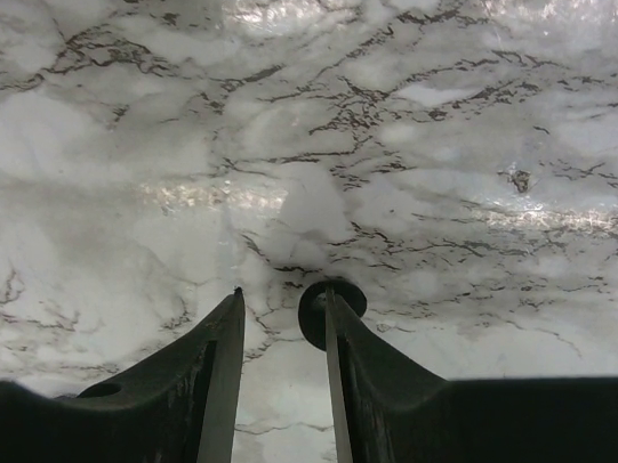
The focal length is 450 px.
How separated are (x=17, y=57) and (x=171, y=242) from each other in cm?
8.0

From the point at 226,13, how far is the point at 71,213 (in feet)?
0.32

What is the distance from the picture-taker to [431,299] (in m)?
0.16

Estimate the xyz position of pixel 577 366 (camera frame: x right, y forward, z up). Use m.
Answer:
(0.096, 0.159, -0.049)

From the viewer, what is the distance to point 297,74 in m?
0.14

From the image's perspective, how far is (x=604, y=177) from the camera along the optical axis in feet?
0.44

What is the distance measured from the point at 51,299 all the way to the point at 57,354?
1.21 inches

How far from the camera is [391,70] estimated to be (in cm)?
13.2

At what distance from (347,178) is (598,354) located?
10.8 cm

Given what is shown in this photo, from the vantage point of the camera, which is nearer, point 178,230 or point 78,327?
point 178,230

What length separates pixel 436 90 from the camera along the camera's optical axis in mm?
132

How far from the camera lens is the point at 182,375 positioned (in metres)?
0.08

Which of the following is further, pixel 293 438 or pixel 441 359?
pixel 293 438

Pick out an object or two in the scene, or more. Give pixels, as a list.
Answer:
- black ring-like earbud [316,311]

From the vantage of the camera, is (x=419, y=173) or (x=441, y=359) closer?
(x=419, y=173)

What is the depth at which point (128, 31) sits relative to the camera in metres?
0.14

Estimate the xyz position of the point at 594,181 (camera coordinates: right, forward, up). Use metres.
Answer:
(0.085, 0.134, 0.015)

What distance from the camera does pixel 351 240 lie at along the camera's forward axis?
0.15 meters
